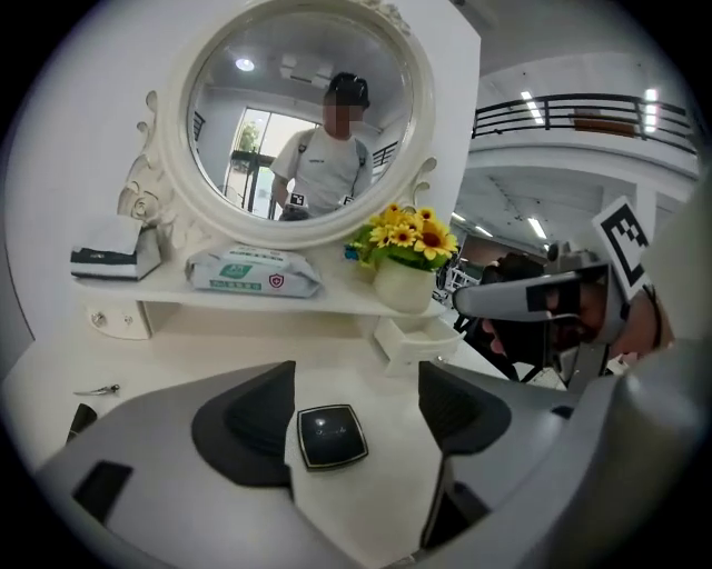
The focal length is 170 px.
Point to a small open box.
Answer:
(418, 340)

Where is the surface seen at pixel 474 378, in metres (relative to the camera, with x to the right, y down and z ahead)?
(0.045, 0.037, 0.052)

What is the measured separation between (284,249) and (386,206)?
0.704 feet

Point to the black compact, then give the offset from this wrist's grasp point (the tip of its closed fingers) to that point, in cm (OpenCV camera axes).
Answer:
(330, 435), offset (-3.6, 10.1, 2.5)

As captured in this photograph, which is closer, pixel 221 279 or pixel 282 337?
pixel 221 279

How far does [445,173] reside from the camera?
0.392m

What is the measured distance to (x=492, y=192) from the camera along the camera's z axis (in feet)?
8.963

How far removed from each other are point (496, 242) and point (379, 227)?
6.278 metres

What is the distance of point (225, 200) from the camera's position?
23.1cm

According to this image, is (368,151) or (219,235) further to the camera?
(368,151)

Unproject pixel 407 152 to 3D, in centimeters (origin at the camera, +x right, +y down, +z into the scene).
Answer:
(10.2, -27.1, 29.0)

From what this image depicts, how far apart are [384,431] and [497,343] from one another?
16.5 centimetres

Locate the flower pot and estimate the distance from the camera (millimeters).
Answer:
(402, 288), 274 millimeters

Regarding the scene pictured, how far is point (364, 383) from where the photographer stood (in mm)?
230

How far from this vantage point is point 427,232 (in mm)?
260

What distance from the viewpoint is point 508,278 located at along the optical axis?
955mm

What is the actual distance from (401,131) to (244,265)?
40.9cm

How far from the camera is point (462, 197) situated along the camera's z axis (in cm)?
351.1

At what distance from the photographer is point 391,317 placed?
0.941 feet

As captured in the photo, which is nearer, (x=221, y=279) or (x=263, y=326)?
(x=221, y=279)
